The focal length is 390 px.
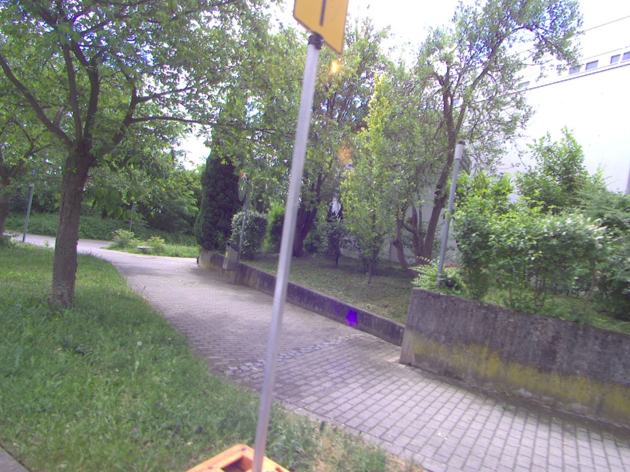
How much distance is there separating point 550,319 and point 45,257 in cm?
1361

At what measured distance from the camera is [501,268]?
4521mm

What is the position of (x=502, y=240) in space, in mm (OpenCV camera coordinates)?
(2255, 50, 4581)

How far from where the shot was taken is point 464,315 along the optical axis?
4765 mm

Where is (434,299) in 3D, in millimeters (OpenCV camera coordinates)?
(1564, 803, 4980)

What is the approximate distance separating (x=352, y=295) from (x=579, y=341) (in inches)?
195

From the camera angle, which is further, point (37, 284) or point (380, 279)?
point (380, 279)

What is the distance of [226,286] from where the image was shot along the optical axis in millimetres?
10950

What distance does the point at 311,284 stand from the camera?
31.1ft

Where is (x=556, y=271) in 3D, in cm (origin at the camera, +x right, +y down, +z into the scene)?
(276, 39, 430)

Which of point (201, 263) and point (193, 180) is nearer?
point (201, 263)

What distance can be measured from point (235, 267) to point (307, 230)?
3879 mm

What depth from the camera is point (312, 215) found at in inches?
589

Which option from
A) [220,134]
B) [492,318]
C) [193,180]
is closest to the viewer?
[492,318]

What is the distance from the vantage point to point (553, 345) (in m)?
4.23

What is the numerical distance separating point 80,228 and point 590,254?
642cm

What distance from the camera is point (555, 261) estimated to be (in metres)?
4.44

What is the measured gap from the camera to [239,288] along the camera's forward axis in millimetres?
10808

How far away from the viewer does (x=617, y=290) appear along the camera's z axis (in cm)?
547

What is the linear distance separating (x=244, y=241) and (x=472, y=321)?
961 cm

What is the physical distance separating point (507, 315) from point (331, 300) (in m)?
3.91

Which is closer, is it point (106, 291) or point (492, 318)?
point (492, 318)

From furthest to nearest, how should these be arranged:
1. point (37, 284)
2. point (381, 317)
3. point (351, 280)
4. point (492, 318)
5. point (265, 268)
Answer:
point (265, 268) → point (351, 280) → point (37, 284) → point (381, 317) → point (492, 318)
